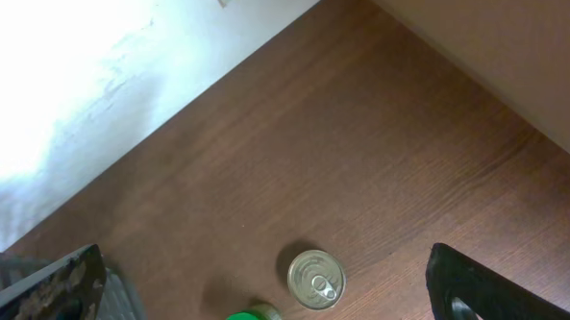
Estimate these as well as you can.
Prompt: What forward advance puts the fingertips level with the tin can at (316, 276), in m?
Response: 0.232

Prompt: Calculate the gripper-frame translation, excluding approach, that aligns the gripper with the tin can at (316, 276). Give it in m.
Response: right 0.063, then down 0.257

